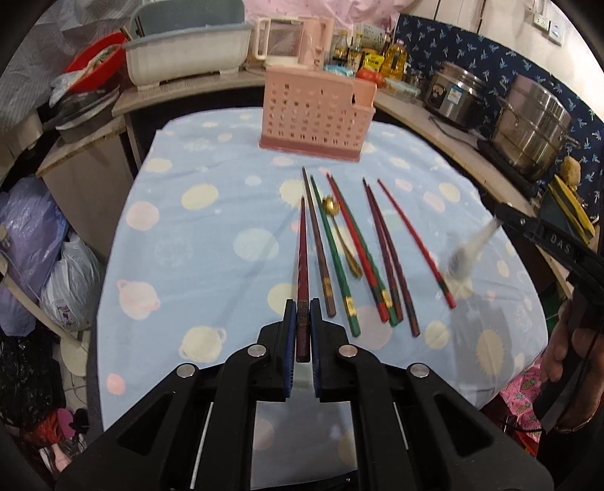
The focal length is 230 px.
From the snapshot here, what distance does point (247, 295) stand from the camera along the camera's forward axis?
0.690 feet

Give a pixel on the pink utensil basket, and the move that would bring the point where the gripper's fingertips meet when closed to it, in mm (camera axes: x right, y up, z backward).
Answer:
(317, 113), offset (25, 247, -203)

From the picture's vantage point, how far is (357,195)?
0.33 m

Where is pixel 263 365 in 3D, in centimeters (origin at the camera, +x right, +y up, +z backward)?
(-1.3, -4.1, -7.1)

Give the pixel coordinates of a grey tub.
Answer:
(185, 57)

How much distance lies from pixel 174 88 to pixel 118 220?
50.0 centimetres

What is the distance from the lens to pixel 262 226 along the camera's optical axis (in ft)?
0.88

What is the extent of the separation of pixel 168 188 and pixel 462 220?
483 mm

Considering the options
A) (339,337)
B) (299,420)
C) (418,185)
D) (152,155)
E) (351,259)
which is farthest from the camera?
(418,185)

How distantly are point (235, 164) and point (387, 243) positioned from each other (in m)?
0.25

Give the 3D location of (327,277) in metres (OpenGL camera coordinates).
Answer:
(0.025, -0.032, -0.230)

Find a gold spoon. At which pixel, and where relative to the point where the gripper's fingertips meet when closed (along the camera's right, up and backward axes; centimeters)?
(342,242), offset (4.7, 3.8, -14.0)

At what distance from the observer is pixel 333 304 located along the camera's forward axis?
0.21 metres

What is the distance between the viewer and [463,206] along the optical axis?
1.241 feet

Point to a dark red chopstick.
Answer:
(303, 257)

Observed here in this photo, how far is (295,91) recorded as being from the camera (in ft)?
0.99

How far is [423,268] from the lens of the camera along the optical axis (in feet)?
0.86

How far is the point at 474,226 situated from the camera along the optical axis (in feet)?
1.14

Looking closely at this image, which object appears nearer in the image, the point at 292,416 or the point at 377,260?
the point at 292,416

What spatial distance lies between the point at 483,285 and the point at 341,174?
11.17 inches

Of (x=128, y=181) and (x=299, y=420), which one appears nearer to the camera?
(x=299, y=420)
